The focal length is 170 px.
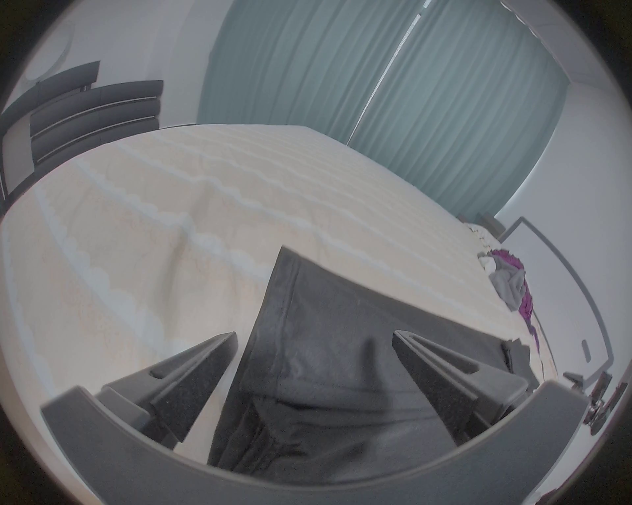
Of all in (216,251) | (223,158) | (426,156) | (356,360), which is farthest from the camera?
(426,156)

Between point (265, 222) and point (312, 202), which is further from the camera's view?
point (312, 202)

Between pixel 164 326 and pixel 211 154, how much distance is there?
0.892 feet

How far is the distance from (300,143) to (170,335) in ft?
1.991

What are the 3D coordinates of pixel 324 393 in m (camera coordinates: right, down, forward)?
(0.005, 0.075, 0.075)

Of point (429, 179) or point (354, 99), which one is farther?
point (429, 179)

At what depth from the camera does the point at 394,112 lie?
1043 mm

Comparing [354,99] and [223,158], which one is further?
[354,99]

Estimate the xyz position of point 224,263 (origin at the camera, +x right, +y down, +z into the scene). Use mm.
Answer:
(-67, 8, 117)

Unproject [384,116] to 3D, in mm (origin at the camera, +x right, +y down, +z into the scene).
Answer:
(554, -1096, 1085)

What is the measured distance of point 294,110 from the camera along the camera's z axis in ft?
3.941

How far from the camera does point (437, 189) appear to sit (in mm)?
1333

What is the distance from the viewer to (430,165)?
122.1cm

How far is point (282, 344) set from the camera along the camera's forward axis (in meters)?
0.090

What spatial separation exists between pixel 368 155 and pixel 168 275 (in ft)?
5.228

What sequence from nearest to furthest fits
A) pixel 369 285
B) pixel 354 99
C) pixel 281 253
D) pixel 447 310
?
pixel 281 253 < pixel 369 285 < pixel 447 310 < pixel 354 99

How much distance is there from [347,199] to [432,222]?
392 millimetres

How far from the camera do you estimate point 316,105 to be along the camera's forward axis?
1143 mm

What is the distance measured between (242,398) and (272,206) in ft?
0.588

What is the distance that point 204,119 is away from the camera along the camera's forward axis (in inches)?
52.34

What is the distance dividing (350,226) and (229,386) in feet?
0.707

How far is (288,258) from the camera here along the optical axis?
0.144 m

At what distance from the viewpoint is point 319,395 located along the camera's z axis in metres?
0.074
